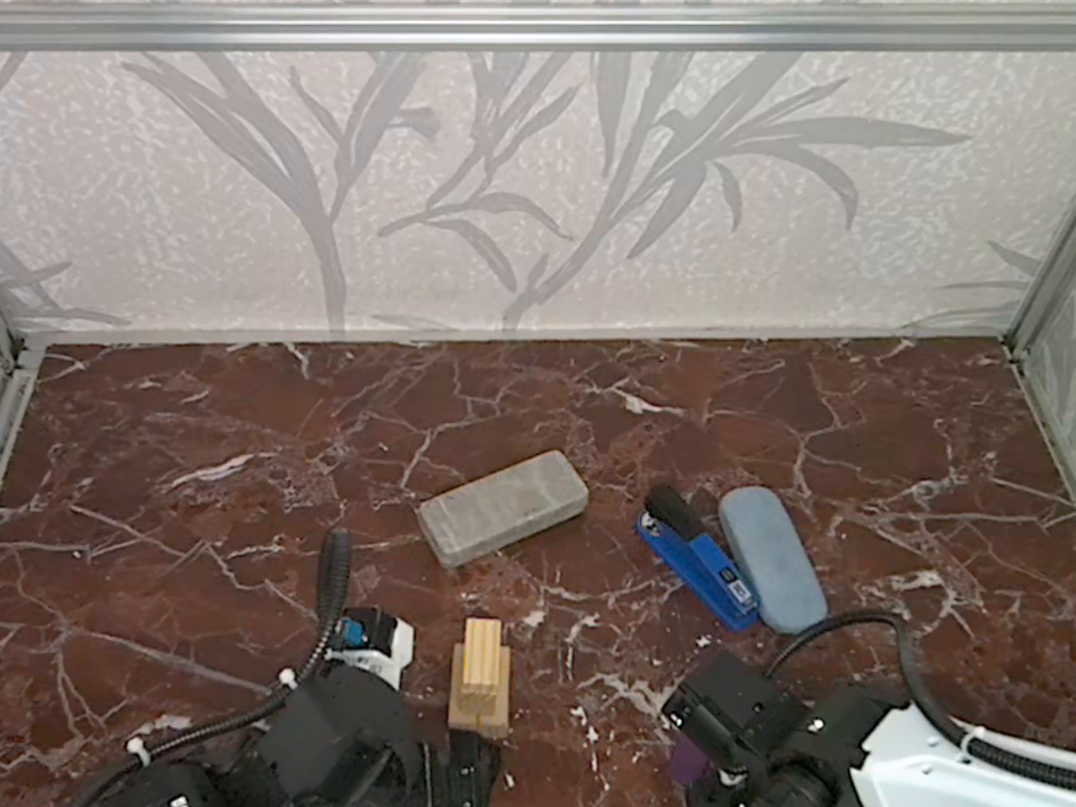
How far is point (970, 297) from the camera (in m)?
1.249
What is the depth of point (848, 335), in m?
1.261
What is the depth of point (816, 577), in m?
1.008
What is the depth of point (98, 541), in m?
1.068
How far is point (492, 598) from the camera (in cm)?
102.4
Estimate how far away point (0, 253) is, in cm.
118.2
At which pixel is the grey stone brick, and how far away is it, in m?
(548, 490), 1.066 m
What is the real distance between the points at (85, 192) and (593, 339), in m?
0.581
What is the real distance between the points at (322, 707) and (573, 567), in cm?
51.0
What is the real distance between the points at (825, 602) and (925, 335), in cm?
43.8
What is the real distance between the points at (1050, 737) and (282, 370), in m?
0.846
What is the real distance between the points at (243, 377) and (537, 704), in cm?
51.2
